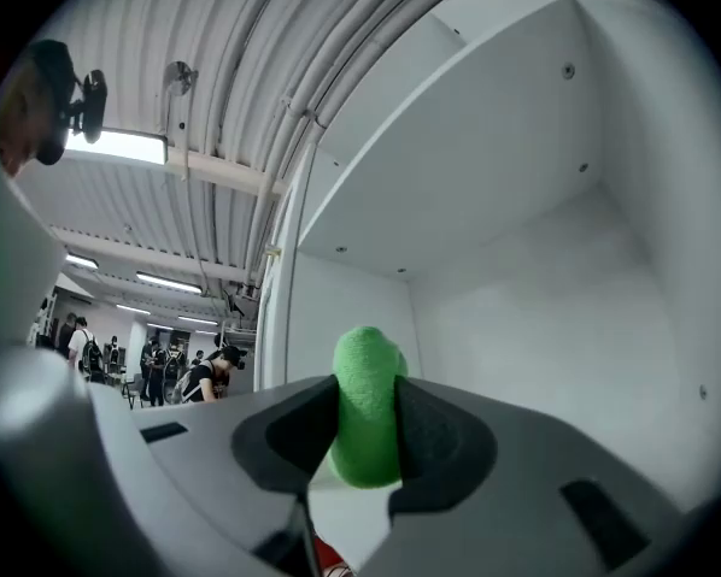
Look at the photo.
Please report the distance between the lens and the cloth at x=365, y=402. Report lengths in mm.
Roughly 69 mm from the viewpoint.
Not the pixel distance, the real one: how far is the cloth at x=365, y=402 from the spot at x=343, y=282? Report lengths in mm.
Roughly 227 mm.
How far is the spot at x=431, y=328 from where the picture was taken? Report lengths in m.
Around 0.33 m.
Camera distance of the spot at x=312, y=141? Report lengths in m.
The depth is 0.86 m.
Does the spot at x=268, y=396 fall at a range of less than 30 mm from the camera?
no
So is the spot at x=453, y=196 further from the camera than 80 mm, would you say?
yes
